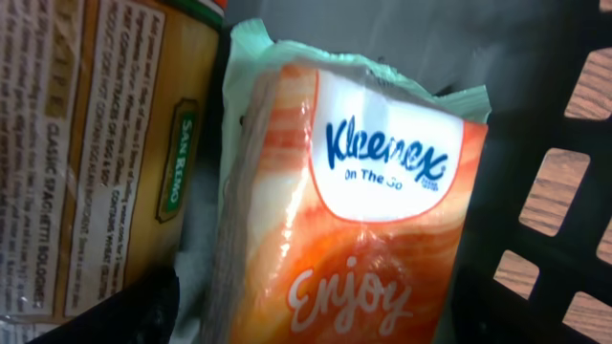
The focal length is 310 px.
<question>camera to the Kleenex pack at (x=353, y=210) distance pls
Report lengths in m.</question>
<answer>0.072 meters</answer>
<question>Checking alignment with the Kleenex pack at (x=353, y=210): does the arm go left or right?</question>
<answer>right</answer>
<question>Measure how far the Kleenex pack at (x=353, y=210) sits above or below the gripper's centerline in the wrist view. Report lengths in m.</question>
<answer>0.033 meters up</answer>
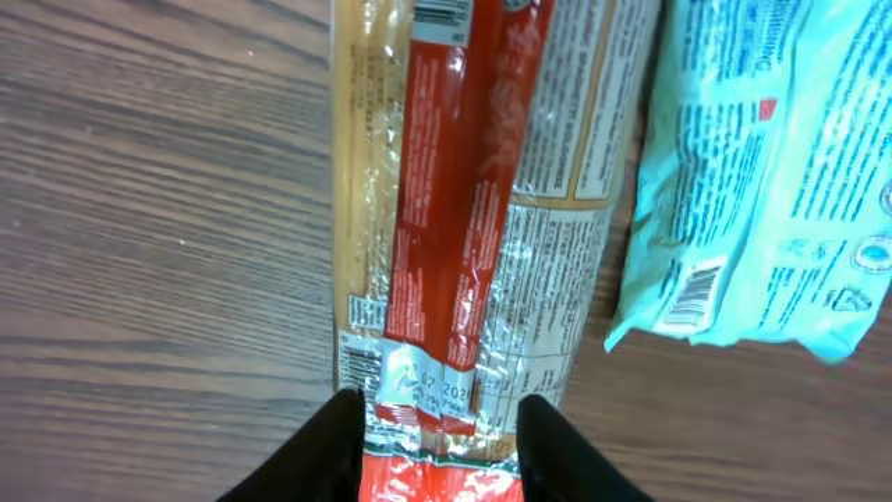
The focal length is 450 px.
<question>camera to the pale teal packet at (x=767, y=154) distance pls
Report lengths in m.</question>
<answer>0.119 meters</answer>
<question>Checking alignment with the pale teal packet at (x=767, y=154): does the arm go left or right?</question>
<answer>right</answer>
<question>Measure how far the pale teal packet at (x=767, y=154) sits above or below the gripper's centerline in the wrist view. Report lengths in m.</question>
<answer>0.045 meters up</answer>
